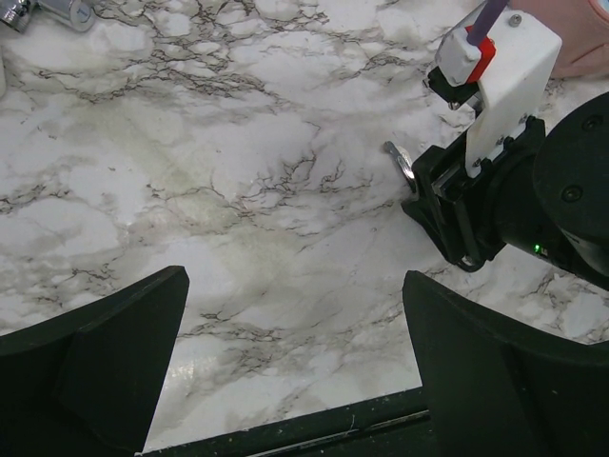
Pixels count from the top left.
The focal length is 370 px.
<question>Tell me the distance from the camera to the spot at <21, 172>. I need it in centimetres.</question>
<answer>30.4 cm</answer>
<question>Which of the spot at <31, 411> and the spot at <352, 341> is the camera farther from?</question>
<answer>the spot at <352, 341></answer>
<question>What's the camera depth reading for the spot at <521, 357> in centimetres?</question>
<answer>6.7 cm</answer>
